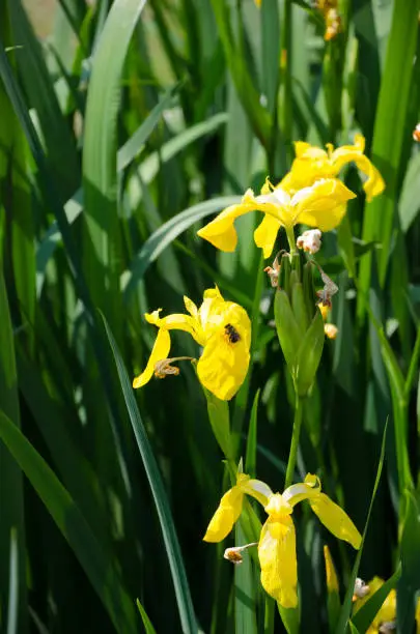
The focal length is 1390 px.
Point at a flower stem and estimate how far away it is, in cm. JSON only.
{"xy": [295, 441], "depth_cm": 73.6}
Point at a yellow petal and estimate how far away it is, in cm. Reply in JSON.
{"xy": [225, 351], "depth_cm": 72.5}
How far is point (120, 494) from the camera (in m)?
1.037
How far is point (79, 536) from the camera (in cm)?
88.8
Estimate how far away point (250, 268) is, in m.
1.102
